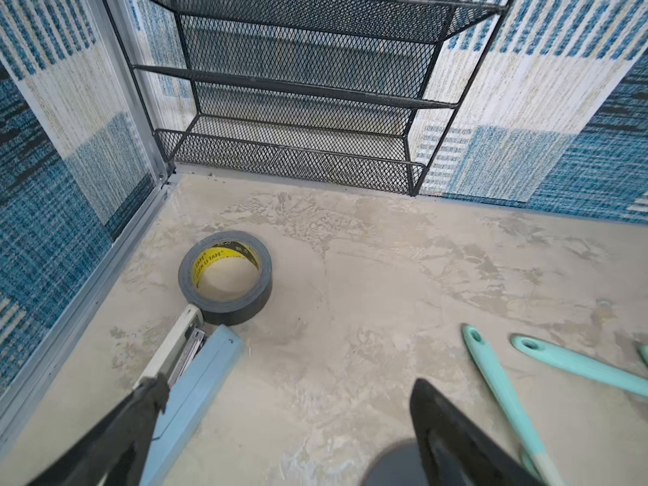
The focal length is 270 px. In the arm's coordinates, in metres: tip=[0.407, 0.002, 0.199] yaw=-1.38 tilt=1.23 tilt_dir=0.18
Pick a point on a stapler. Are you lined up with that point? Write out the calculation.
Stapler: at (196, 369)
Spot straight below the gripper: (282, 461)
Offset right in the image ~ -0.075 m
Offset up in the image ~ 0.056 m
Image right, in the arm's axes = (cos(yaw), sin(yaw)) = (cos(-1.38), sin(-1.38)) = (0.190, -0.982)
Image up, in the arm's axes = (-sin(yaw), cos(yaw)) = (0.982, 0.190)
Move = offset right * image right + offset up * image up = -0.075 * (0.190, -0.982) + 0.056 * (0.982, 0.190) = (0.041, 0.084) m
Target = tip + move = (0.407, 0.002) + (0.041, 0.084) = (0.448, 0.086) m
Length of the move = sqrt(0.041**2 + 0.084**2) = 0.093 m
Lined up (within 0.02 m)? 0.093 >= 0.02, so no
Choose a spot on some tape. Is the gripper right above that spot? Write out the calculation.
Tape: at (229, 304)
Spot straight below the gripper: (282, 461)
Offset right in the image ~ -0.056 m
Offset up in the image ~ 0.118 m
Image right, in the arm's axes = (cos(yaw), sin(yaw)) = (cos(-1.38), sin(-1.38)) = (0.190, -0.982)
Image up, in the arm's axes = (-sin(yaw), cos(yaw)) = (0.982, 0.190)
Move = offset right * image right + offset up * image up = -0.056 * (0.190, -0.982) + 0.118 * (0.982, 0.190) = (0.105, 0.077) m
Target = tip + move = (0.407, 0.002) + (0.105, 0.077) = (0.512, 0.079) m
Length of the move = sqrt(0.105**2 + 0.077**2) = 0.130 m
Lined up (within 0.02 m)? 0.130 >= 0.02, so no
